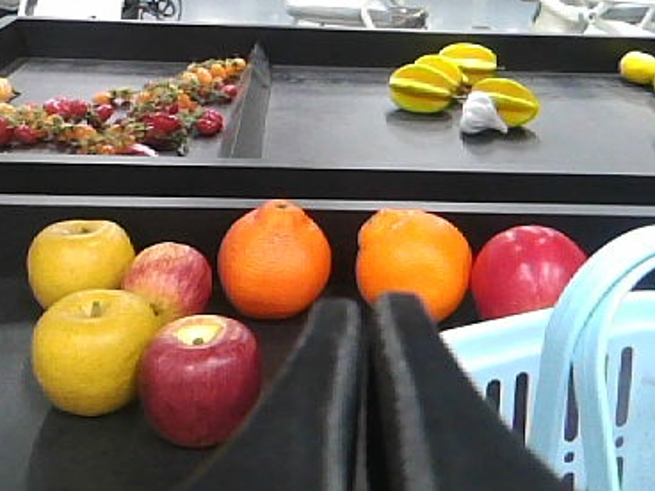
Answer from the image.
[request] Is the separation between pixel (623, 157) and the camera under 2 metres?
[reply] Yes.
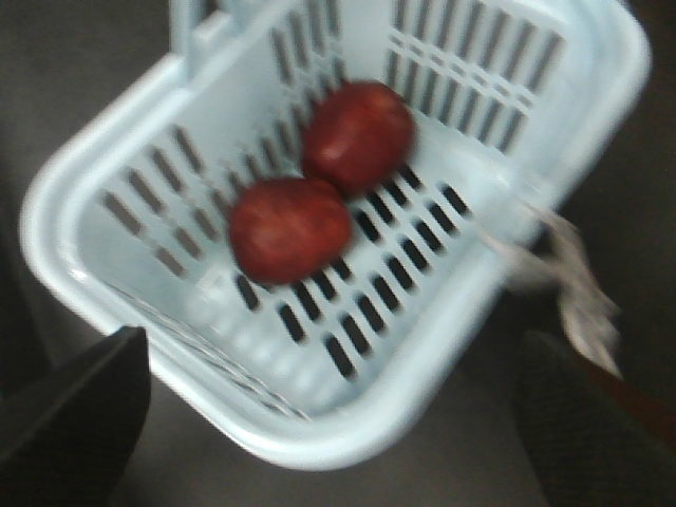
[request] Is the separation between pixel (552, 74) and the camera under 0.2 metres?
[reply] No.
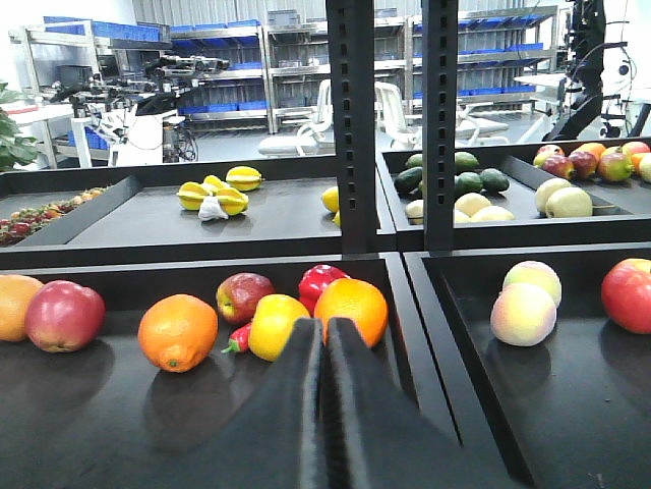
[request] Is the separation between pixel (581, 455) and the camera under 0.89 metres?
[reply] Yes.
